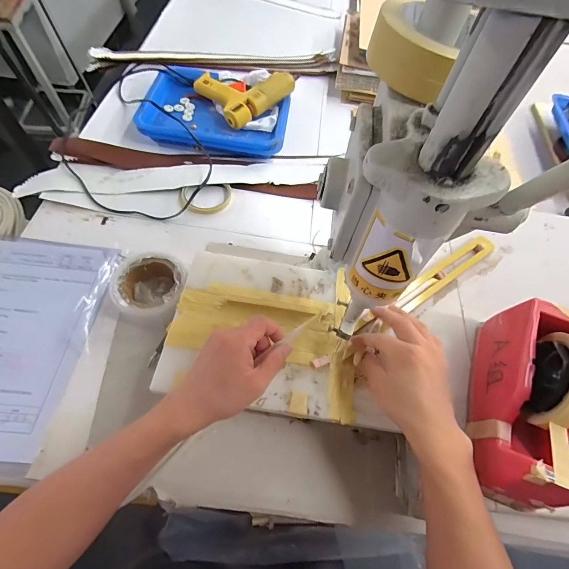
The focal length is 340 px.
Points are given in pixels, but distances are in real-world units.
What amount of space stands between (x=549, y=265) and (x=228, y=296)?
496mm

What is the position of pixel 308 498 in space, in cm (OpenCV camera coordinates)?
(2.8, 24.8, 39.2)

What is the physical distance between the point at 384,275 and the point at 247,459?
0.287 meters

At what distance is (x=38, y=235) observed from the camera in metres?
0.530

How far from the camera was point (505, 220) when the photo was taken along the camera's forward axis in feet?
0.885

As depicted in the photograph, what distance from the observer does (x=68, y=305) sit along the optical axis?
47.1 centimetres

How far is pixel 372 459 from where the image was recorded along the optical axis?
1.384ft

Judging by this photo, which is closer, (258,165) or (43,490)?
(43,490)

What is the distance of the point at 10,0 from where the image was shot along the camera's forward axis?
1.099 meters

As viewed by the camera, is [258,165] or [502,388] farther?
[258,165]

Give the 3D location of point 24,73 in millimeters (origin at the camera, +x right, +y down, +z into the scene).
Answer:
(-956, -778, 1236)

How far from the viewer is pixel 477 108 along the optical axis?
0.523ft

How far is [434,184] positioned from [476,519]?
29.9cm

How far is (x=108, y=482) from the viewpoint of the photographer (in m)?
0.313

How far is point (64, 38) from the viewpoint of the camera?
1.430 m

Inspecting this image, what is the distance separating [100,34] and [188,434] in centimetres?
207.5

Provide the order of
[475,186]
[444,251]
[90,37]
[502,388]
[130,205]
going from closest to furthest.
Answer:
[475,186], [502,388], [444,251], [130,205], [90,37]

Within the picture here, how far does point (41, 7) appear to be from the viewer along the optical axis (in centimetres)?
129.1

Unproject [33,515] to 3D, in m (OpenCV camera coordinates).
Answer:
(-0.216, 0.199, 0.292)

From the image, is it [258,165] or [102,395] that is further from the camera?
[258,165]

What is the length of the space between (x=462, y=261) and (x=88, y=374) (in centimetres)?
54.6

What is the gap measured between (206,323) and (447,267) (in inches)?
14.00

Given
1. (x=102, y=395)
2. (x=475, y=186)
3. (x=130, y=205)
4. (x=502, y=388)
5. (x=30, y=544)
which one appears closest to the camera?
(x=475, y=186)
